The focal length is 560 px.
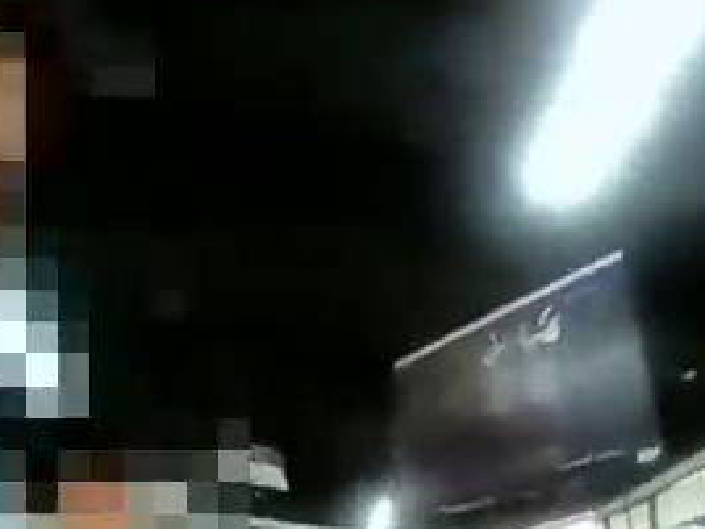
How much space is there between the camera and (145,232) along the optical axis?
9.271 ft

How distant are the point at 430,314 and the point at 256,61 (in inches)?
61.99

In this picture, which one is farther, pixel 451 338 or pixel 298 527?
pixel 298 527

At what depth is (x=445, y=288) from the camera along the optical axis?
2757 mm

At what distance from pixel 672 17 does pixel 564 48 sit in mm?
478

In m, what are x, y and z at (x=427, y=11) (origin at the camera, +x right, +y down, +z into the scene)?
(0.219, -0.931, 1.873)

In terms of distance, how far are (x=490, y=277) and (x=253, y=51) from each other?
1.540m

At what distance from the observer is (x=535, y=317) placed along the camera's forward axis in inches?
36.52

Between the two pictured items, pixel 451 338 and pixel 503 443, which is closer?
pixel 503 443

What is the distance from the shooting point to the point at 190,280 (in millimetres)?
3020

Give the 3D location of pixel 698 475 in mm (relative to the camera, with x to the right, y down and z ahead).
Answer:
(2752, 1666, 3591)

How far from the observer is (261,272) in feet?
9.533

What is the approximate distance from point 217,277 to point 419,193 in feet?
4.012

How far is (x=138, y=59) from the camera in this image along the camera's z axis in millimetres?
2174

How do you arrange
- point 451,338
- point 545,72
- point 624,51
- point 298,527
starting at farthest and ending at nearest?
point 298,527, point 545,72, point 624,51, point 451,338

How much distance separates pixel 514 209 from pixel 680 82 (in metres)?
0.917

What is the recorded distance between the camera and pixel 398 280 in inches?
109.88

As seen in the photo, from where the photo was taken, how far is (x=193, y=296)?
10.133ft

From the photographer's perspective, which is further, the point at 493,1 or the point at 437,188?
the point at 437,188

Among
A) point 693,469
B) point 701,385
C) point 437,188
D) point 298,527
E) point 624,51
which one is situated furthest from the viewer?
point 298,527

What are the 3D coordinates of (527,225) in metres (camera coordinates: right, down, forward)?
(0.782, -0.190, 2.425)

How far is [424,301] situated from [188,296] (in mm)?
1349

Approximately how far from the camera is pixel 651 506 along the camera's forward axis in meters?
3.914
